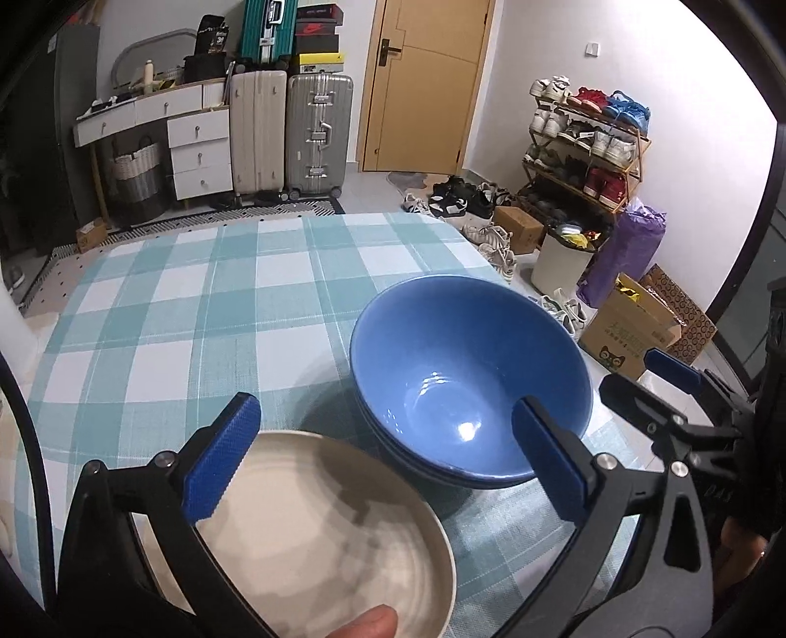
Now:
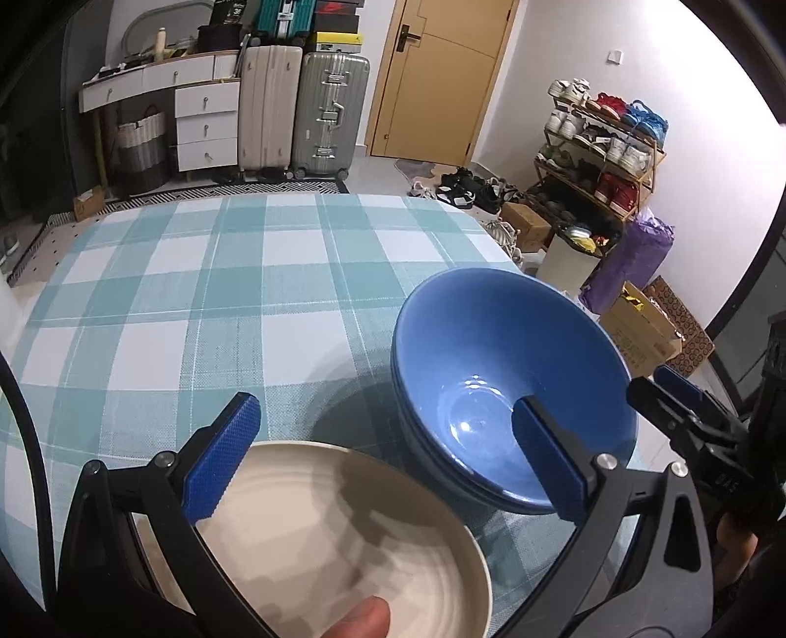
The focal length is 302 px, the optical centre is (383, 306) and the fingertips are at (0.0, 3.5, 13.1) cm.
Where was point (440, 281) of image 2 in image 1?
[400, 290]
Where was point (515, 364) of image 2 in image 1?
[476, 361]
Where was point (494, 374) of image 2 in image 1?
[457, 370]
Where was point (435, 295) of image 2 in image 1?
[394, 302]
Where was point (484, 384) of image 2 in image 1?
[448, 379]
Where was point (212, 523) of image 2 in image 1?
[211, 521]
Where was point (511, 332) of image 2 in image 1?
[473, 329]
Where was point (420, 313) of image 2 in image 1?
[378, 319]
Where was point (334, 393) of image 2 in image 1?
[319, 394]
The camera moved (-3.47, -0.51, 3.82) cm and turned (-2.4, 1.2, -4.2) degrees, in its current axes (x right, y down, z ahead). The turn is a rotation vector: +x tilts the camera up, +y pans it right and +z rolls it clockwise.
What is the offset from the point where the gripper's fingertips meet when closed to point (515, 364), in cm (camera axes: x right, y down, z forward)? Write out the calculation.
Match in image 1: (476, 361)
Lens distortion: too large to triangulate
Depth by eye ≈ 25.7 cm
Right of the camera ≈ 12.2 cm
Down from the camera ≈ 5.4 cm
Offset = (right, down, depth) - fingertips = (12.2, 5.4, 25.7) - (0.0, 3.5, 13.1) = (12.2, 1.9, 12.6) cm
Would the fingertips close on that exact spot? no
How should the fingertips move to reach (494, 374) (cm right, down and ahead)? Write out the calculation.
Match in image 1: (457, 370)
Lens distortion: too large to triangulate
Depth by eye ≈ 25.7 cm
Right of the camera ≈ 10.2 cm
Down from the camera ≈ 6.2 cm
Offset = (right, down, depth) - fingertips = (10.2, 6.2, 25.7) - (0.0, 3.5, 13.1) = (10.2, 2.7, 12.6) cm
Would the fingertips close on that exact spot? no
